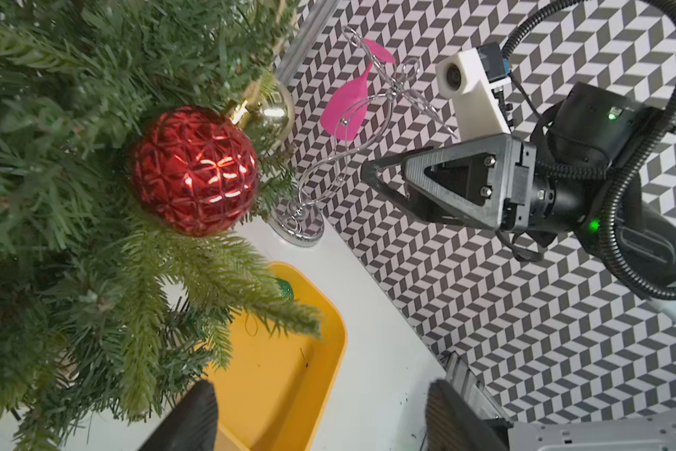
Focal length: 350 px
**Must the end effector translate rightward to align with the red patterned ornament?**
no

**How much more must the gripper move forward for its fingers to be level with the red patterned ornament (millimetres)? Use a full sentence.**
Along the tool axis, the red patterned ornament sits beyond the tool tip by 64 mm.

